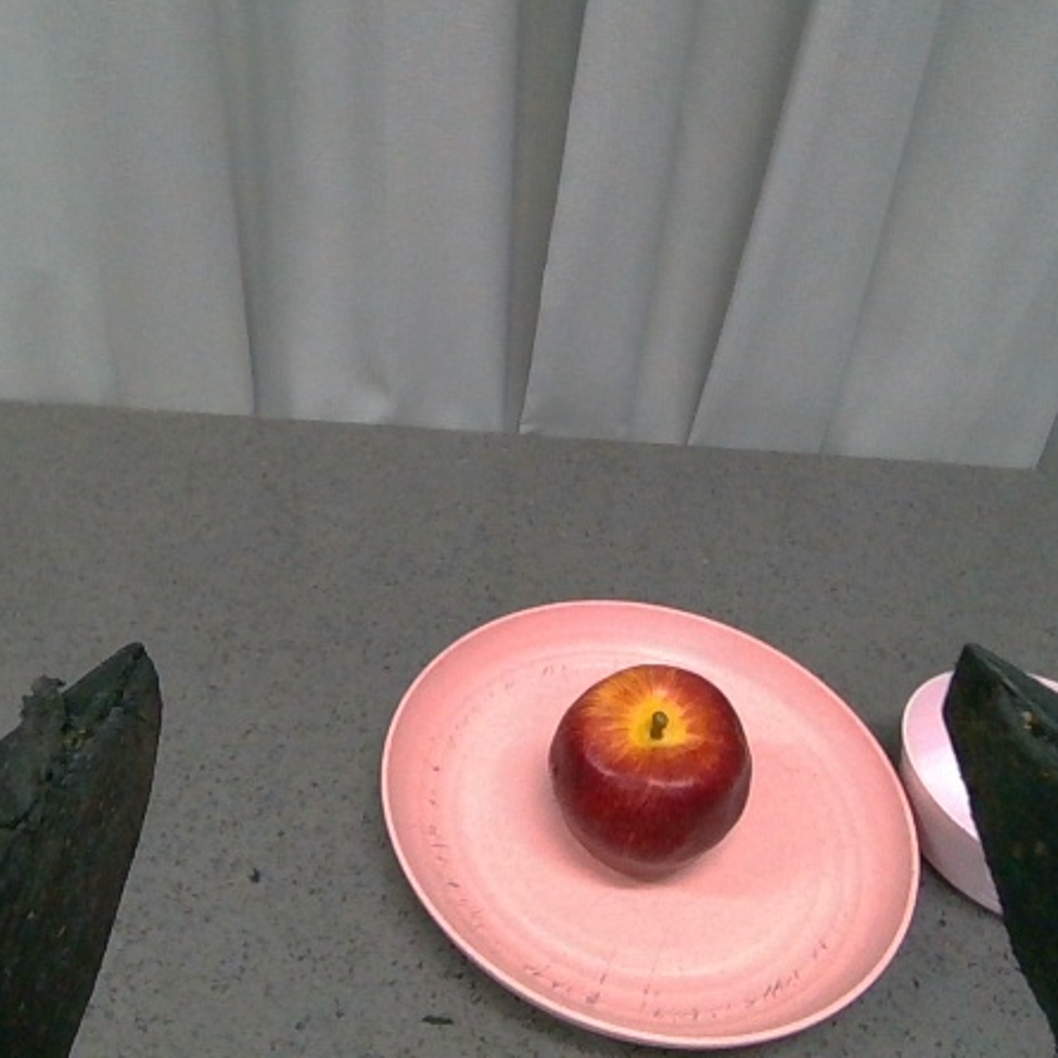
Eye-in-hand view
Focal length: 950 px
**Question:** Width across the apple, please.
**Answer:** Best guess: 0.080 metres.

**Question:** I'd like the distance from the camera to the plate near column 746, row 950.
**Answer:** About 0.372 metres from the camera.

